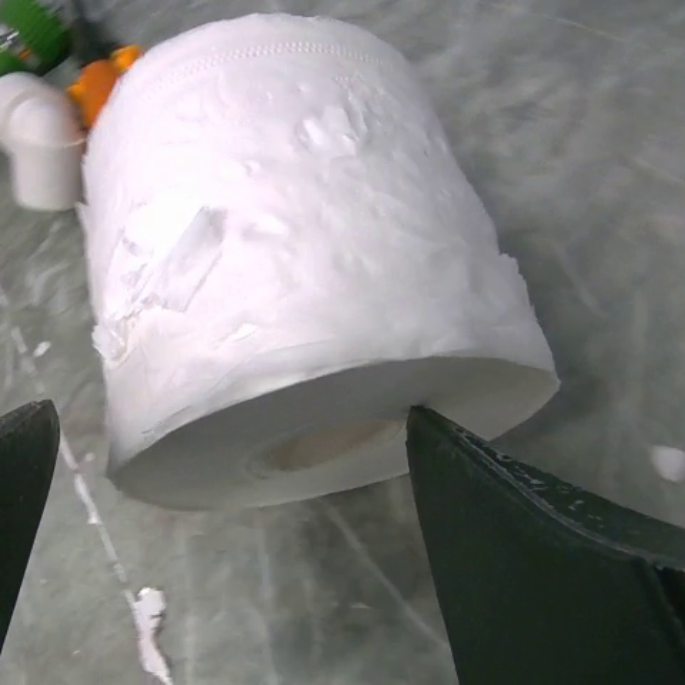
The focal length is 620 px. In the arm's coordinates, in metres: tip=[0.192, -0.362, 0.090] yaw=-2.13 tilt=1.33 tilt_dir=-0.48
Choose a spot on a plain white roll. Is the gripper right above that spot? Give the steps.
Plain white roll: at (308, 286)
Spot straight below the gripper: (230, 418)
Gap right in the picture ≈ 0.028 m
Gap up in the picture ≈ 0.013 m
Picture right, in the arm's axes = (cos(yaw), sin(yaw)) = (cos(-2.13), sin(-2.13)) = (-0.531, -0.848)
Picture up, in the arm's axes = (-sin(yaw), cos(yaw)) = (0.848, -0.531)
Move = gap right * picture right + gap up * picture up = 0.028 * (-0.531, -0.848) + 0.013 * (0.848, -0.531) = (-0.004, -0.031) m
New position = tip + move = (0.192, -0.362) + (-0.004, -0.031) = (0.188, -0.393) m
Length of the move = sqrt((-0.004)^2 + (-0.031)^2) = 0.031 m
Lined up (within 0.02 m)? 0.031 >= 0.02, so no
